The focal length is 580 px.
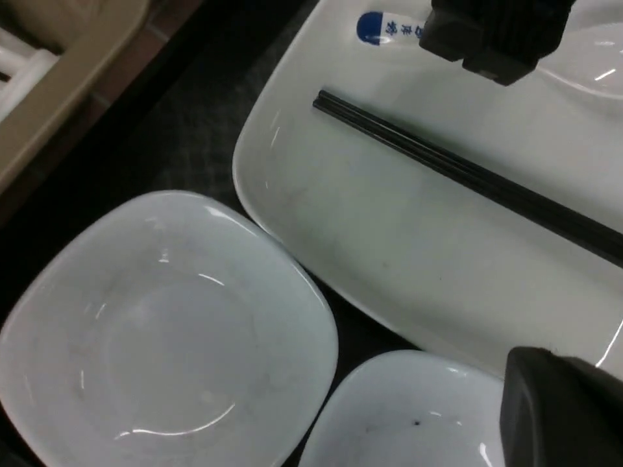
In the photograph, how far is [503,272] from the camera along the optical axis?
30.5 centimetres

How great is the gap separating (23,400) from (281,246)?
124 millimetres

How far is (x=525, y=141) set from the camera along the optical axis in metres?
0.324

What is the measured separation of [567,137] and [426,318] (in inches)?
5.35

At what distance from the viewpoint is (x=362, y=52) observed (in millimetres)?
319

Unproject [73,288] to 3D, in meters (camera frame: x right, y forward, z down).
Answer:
(-0.104, 0.262, 0.024)

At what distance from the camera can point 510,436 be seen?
0.341ft

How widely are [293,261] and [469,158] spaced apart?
4.65 inches

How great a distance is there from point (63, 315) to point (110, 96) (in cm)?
10.9

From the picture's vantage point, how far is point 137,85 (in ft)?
0.973

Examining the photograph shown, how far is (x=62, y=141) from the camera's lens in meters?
0.282

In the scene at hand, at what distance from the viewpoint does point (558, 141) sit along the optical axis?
0.328 metres

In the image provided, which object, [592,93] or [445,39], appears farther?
[592,93]

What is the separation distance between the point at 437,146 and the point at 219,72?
12.0 cm

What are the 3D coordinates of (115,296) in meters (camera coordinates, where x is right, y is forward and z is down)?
(-0.089, 0.268, 0.029)

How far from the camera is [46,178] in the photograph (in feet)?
0.905

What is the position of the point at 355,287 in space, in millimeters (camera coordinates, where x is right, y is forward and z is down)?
(22, 286, 26)

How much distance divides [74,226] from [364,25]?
0.181 m

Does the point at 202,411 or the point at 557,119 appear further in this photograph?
the point at 557,119

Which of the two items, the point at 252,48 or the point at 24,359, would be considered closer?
the point at 24,359

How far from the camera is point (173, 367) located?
0.877 feet
